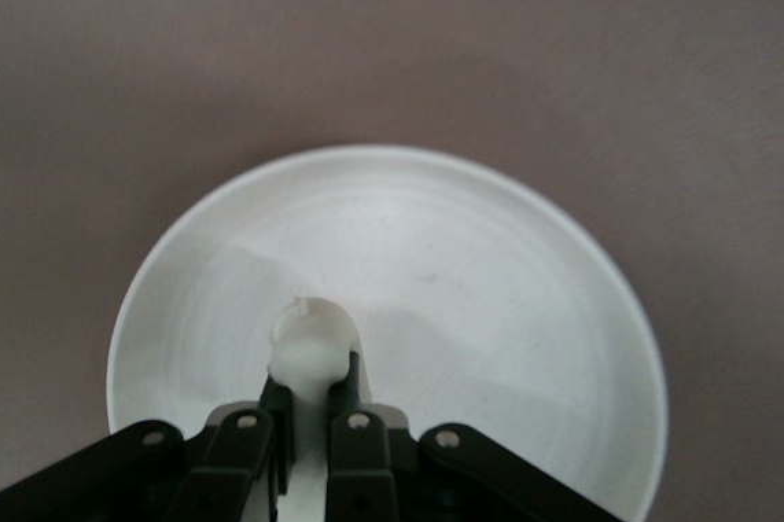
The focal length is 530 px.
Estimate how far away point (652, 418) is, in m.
0.18
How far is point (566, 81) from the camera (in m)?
0.18
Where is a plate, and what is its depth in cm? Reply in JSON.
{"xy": [501, 326], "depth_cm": 19.5}
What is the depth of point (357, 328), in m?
0.20
